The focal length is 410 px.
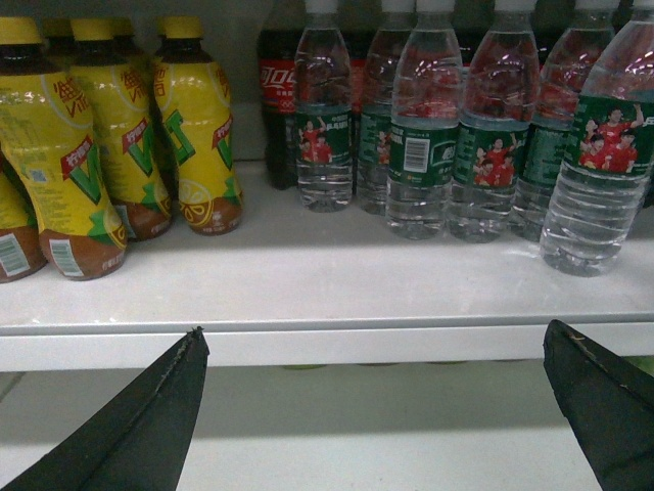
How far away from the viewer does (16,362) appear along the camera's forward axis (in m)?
0.320

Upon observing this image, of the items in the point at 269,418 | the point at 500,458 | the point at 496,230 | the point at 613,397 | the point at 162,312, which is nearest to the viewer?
the point at 613,397

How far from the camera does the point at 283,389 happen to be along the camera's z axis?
0.591m

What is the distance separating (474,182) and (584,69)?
128mm

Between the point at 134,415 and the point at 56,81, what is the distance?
0.324 m

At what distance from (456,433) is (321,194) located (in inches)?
13.74

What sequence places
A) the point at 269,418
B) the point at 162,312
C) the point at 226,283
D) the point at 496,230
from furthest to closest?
1. the point at 269,418
2. the point at 496,230
3. the point at 226,283
4. the point at 162,312

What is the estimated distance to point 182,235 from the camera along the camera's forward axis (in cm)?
44.6

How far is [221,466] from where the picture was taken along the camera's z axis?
0.493 m

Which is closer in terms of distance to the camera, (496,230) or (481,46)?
(481,46)

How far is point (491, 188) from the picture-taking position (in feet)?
1.287

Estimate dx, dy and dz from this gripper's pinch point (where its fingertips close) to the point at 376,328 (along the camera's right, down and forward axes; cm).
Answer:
(2.5, 3.4, 22.8)

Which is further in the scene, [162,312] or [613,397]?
[162,312]

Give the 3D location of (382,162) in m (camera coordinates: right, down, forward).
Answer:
(0.053, -0.105, 0.452)

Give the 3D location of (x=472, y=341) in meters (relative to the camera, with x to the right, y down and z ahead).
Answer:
(0.110, 0.067, 0.326)

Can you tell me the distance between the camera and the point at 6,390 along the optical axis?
1.836ft

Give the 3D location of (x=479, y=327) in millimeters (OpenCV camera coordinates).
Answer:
(115, 56, 323)

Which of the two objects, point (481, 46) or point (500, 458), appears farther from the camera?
point (500, 458)

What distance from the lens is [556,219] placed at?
1.197 feet

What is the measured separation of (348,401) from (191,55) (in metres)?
0.458

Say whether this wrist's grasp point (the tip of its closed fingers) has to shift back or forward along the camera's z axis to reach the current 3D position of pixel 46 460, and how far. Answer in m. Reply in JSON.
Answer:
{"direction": "back", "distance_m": 0.038}

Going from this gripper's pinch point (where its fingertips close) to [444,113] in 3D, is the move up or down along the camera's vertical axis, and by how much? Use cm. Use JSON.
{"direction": "up", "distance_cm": 15.3}

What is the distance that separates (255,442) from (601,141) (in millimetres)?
492

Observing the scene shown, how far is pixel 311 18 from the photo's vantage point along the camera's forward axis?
1.328 ft

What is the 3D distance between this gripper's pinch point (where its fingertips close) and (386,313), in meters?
0.237

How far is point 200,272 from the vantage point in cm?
38.4

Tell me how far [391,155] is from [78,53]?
30.8 centimetres
